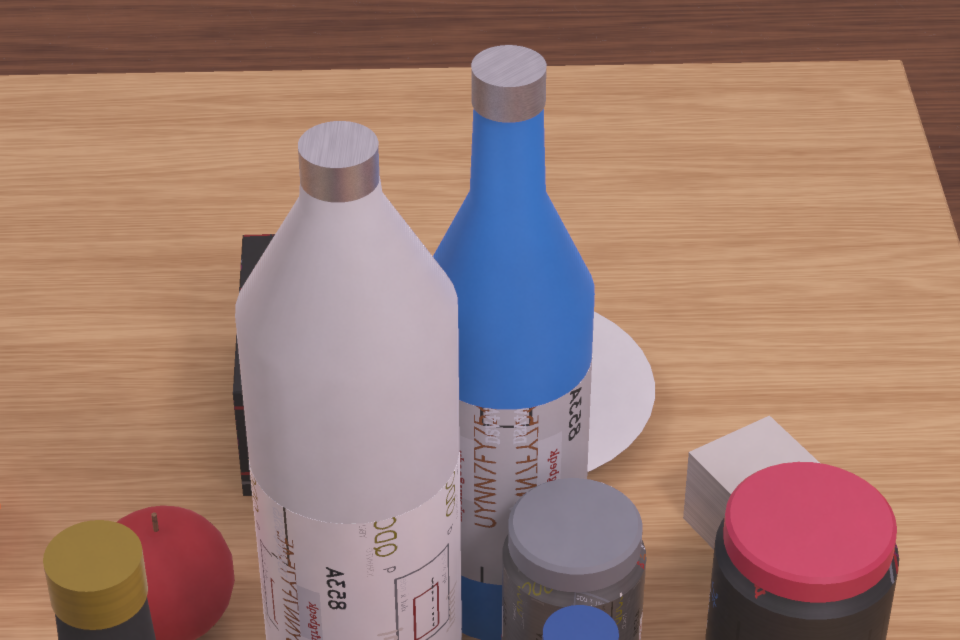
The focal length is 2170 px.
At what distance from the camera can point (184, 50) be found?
2629mm

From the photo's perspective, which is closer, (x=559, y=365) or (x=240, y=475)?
(x=559, y=365)

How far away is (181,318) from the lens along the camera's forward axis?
1.213 m

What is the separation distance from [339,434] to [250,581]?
24.0 centimetres

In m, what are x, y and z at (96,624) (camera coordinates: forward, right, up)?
(0.659, -0.116, -0.092)

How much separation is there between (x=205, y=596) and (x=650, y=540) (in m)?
0.228

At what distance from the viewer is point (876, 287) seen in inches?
48.53

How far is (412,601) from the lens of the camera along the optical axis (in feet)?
3.002

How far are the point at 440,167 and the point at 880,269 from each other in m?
0.272

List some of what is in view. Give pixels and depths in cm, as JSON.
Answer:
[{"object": "jar", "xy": [803, 558], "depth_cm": 89.7}]

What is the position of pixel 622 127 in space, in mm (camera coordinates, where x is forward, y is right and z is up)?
(1353, 89, 120)

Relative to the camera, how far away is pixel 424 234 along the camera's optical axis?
127.0cm

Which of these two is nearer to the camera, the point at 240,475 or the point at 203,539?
the point at 203,539

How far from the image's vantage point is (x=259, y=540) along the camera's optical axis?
921mm

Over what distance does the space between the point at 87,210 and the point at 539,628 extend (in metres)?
0.480

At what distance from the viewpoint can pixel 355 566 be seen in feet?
2.922

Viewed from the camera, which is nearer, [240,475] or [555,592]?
[555,592]

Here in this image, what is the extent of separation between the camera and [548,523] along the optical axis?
93.2 cm
